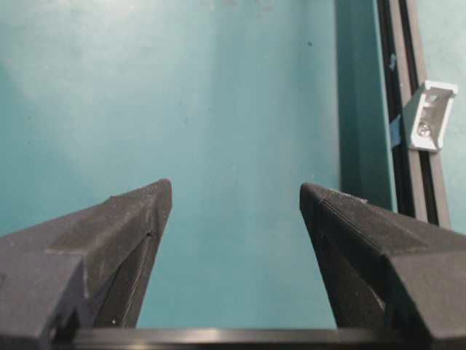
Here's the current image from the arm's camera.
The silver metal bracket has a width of 0.9 inches.
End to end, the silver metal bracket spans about 1.5 inches.
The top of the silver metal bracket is 2.5 inches above the table.
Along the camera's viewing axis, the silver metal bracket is 10.5 inches out.
